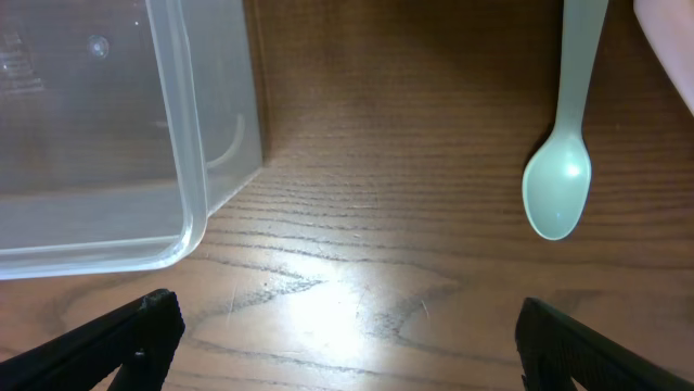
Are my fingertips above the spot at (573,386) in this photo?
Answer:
Yes.
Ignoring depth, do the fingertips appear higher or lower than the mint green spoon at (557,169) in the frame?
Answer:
Lower.
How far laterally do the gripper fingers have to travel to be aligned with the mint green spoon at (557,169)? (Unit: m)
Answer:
Right: 0.110 meters.
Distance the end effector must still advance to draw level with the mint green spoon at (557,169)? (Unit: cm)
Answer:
Approximately 9.8 centimeters.
